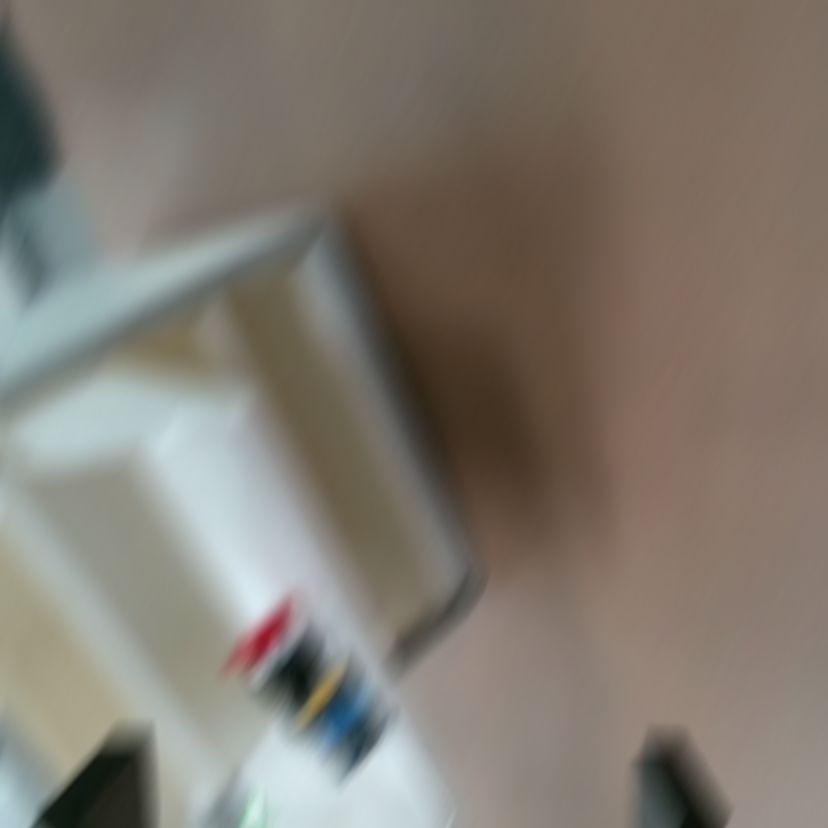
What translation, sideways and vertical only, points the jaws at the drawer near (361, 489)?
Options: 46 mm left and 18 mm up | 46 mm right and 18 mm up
46 mm left and 18 mm up
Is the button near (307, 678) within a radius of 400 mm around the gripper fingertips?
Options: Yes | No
Yes
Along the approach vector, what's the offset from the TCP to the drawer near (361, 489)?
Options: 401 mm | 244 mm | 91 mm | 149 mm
401 mm
